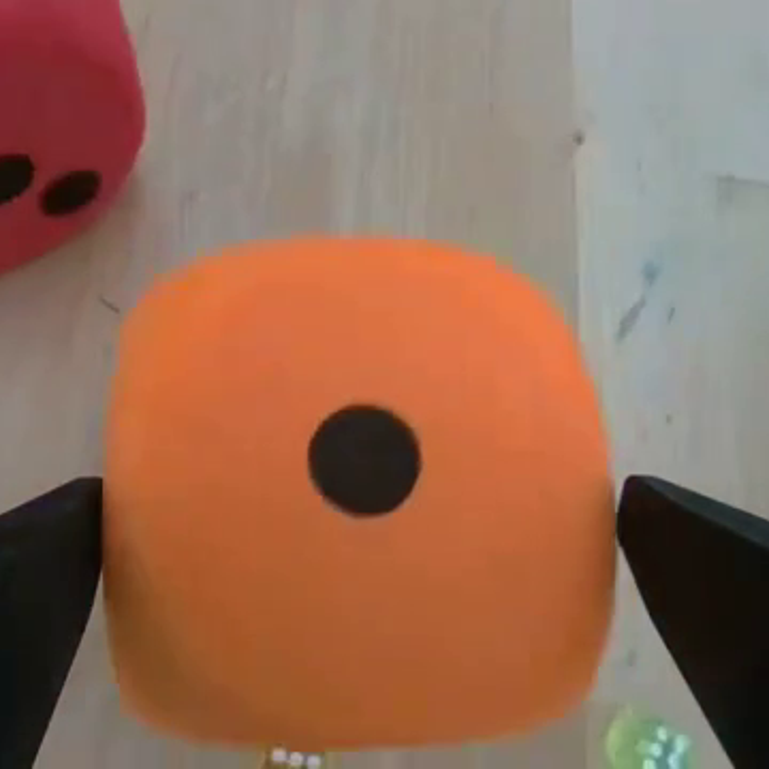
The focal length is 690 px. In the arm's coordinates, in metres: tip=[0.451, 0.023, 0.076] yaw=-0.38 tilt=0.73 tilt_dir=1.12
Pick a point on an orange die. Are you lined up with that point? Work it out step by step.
Orange die: at (353, 492)
Going straight down, the gripper lands at: (362, 509)
Gap right in the picture ≈ -0.002 m
Gap up in the picture ≈ 0.000 m
Picture right, in the arm's axes = (cos(yaw), sin(yaw)) = (cos(-0.38), sin(-0.38)) = (0.929, -0.371)
Picture up, in the arm's axes = (-sin(yaw), cos(yaw)) = (0.371, 0.929)
Move = gap right * picture right + gap up * picture up = -0.002 * (0.929, -0.371) + 0.000 * (0.371, 0.929) = (-0.002, 0.001) m
Goal = tip + move = (0.451, 0.023) + (-0.002, 0.001) = (0.449, 0.024) m
Length of the move = sqrt((-0.002)^2 + 0.001^2) = 0.002 m
Lined up (within 0.02 m)? 0.002 < 0.02, so yes
